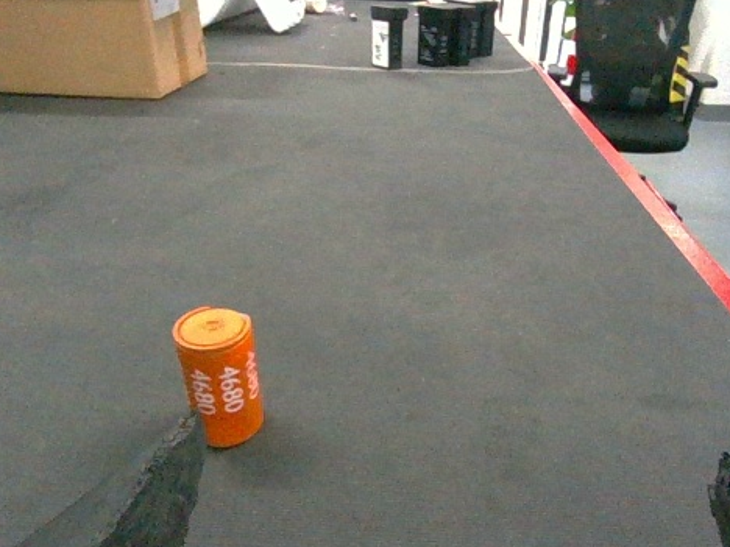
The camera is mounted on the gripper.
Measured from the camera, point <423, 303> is 55.9cm away.
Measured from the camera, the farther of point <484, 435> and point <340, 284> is point <340, 284>.
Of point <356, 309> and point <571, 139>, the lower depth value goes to point <356, 309>.
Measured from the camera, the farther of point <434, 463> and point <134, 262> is point <134, 262>.
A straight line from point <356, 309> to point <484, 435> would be 18.2cm long.
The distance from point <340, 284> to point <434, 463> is 24.0cm.
